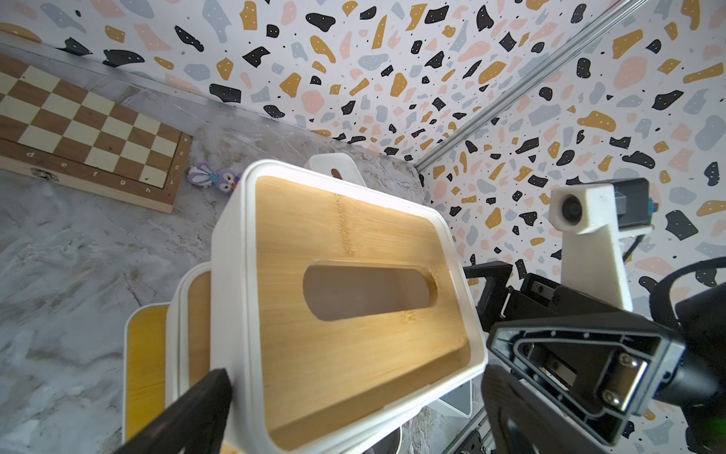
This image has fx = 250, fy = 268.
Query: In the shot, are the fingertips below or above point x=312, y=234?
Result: below
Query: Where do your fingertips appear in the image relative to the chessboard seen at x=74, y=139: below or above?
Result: below
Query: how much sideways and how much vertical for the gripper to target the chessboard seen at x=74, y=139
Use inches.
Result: left: 13.3, then up: 1.9
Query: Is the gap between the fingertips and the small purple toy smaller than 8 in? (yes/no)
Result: no
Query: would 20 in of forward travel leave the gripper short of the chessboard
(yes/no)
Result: no
